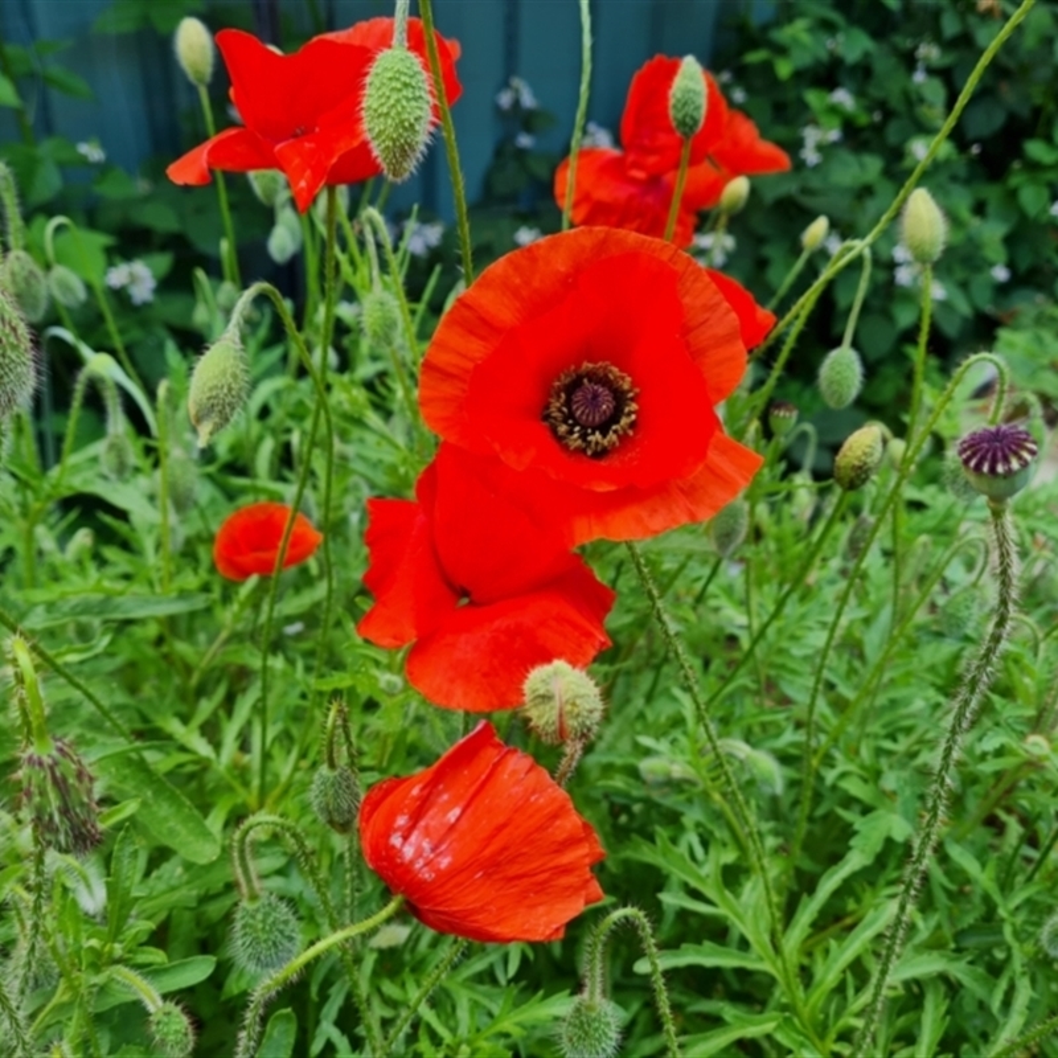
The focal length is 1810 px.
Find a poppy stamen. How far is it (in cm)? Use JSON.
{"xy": [591, 409], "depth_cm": 36.6}
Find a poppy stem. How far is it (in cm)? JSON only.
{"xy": [679, 189], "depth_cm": 41.1}
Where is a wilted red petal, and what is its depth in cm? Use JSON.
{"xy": [482, 844], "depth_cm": 31.6}
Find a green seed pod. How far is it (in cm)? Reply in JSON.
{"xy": [397, 111], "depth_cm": 34.1}
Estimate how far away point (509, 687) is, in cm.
34.4
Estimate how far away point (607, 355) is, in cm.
36.4
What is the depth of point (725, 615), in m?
0.512
